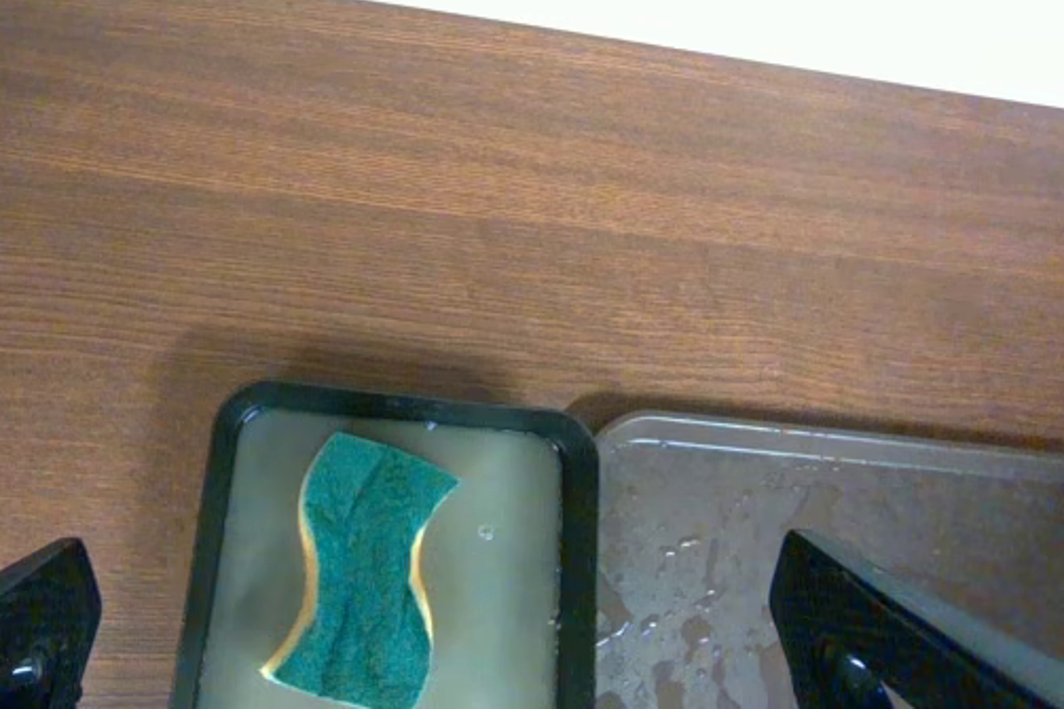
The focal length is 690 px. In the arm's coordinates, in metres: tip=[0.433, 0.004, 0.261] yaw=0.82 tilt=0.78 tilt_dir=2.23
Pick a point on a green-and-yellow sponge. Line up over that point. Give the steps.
Green-and-yellow sponge: pixel (350, 657)
Where the gripper would land: (357, 558)
Error right in the image ≈ -0.001 m
Error up in the image ≈ -0.041 m
Image right, in the arm's axes = (cos(yaw), sin(yaw)) = (cos(0.82), sin(0.82)) = (0.682, 0.731)
Image up, in the arm's axes = (-sin(yaw), cos(yaw)) = (-0.731, 0.682)
Move = error right × image right + error up × image up = -0.001 × (0.682, 0.731) + (-0.041) × (-0.731, 0.682) = (0.029, -0.029) m
Target = tip + move = (0.433, 0.004) + (0.029, -0.029) = (0.462, -0.025) m
Length of the move = √(0.029² + (-0.029)²) = 0.041 m
Lined up already (within 0.02 m)? 0.041 ≥ 0.02, so no
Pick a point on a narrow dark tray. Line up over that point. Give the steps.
Narrow dark tray: pixel (299, 398)
Where the gripper would land: (357, 558)
Error right in the image ≈ -0.032 m
Error up in the image ≈ 0.078 m
Image right, in the arm's axes = (cos(yaw), sin(yaw)) = (cos(0.82), sin(0.82)) = (0.682, 0.731)
Image up, in the arm's axes = (-sin(yaw), cos(yaw)) = (-0.731, 0.682)
Move = error right × image right + error up × image up = -0.032 × (0.682, 0.731) + 0.078 × (-0.731, 0.682) = (-0.079, 0.030) m
Target = tip + move = (0.433, 0.004) + (-0.079, 0.030) = (0.354, 0.034) m
Length of the move = √((-0.079)² + 0.030²) = 0.085 m
Lined up already (within 0.02 m)? 0.085 ≥ 0.02, so no
